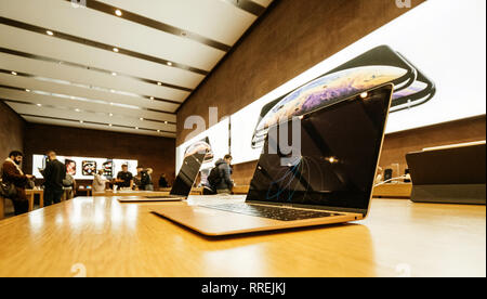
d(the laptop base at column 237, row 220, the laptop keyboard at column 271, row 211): 8.2 cm
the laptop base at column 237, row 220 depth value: 40.9 cm
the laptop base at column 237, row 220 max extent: 27.6 cm
